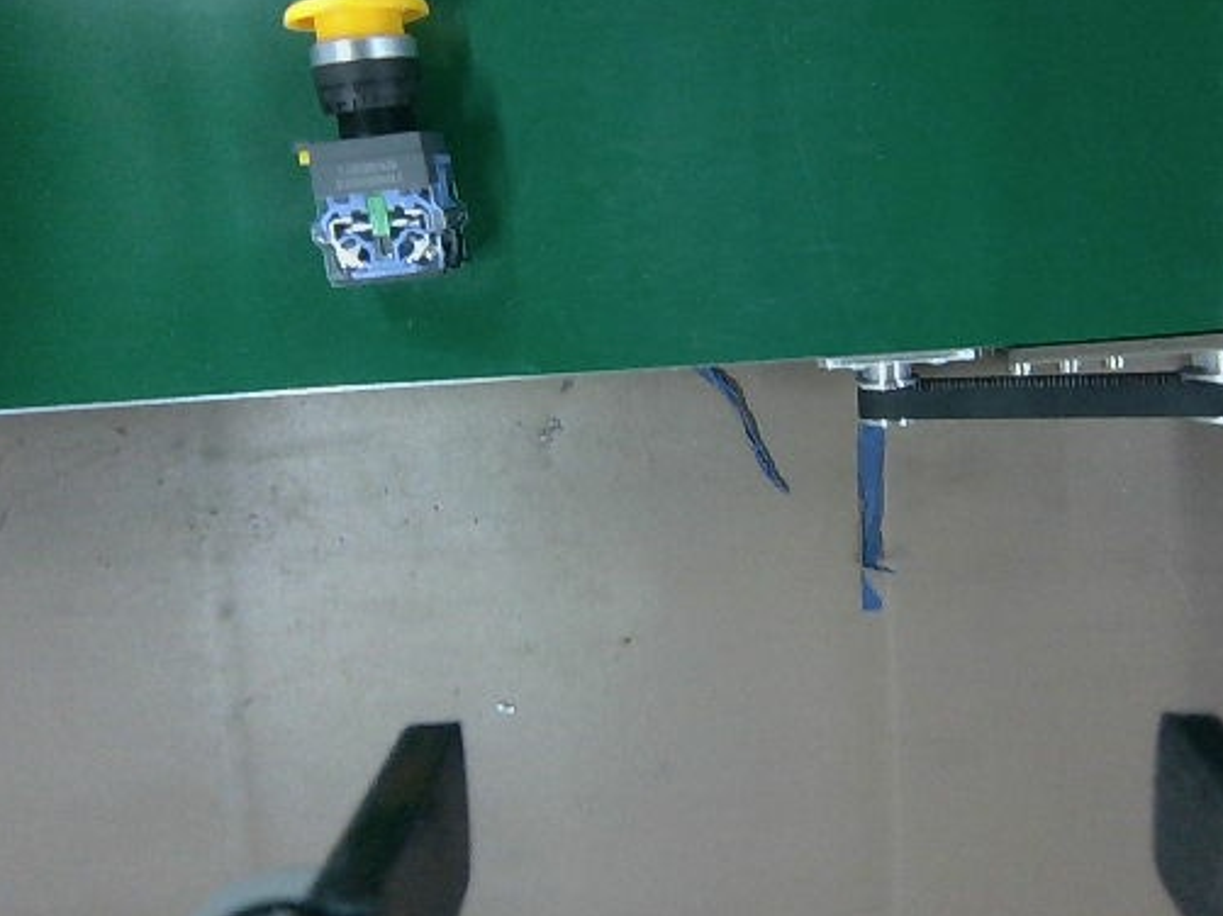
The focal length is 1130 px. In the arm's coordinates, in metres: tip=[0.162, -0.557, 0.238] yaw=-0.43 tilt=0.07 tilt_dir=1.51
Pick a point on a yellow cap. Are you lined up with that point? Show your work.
Yellow cap: pixel (361, 13)
Where the gripper would land: (775, 462)
Gap right in the picture ~ -0.112 m
Gap up in the picture ~ 0.143 m
Picture right, in the arm's axes = (cos(yaw), sin(yaw)) = (cos(-0.43), sin(-0.43)) = (0.909, -0.417)
Picture up, in the arm's axes = (-sin(yaw), cos(yaw)) = (0.417, 0.909)
Move = gap right * picture right + gap up * picture up = -0.112 * (0.909, -0.417) + 0.143 * (0.417, 0.909) = (-0.042, 0.177) m
Target = tip + move = (0.162, -0.557) + (-0.042, 0.177) = (0.120, -0.380) m
Distance to move = sqrt((-0.042)**2 + 0.177**2) = 0.182 m
Lined up (within 0.02 m)? 0.182 >= 0.02, so no
